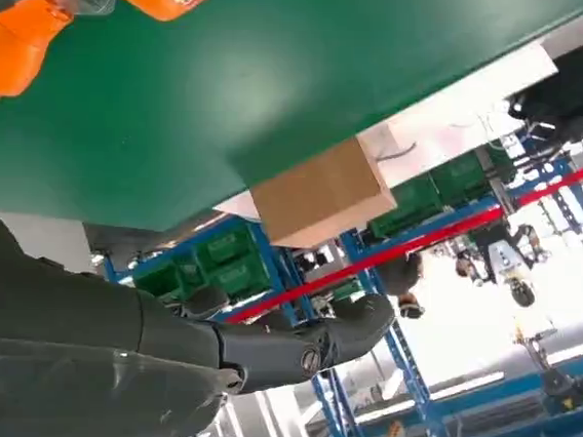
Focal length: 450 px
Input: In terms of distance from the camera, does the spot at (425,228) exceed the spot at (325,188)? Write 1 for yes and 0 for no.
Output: 1
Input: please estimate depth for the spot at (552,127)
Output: 83.3 centimetres
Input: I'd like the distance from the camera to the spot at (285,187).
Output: 74.9 centimetres
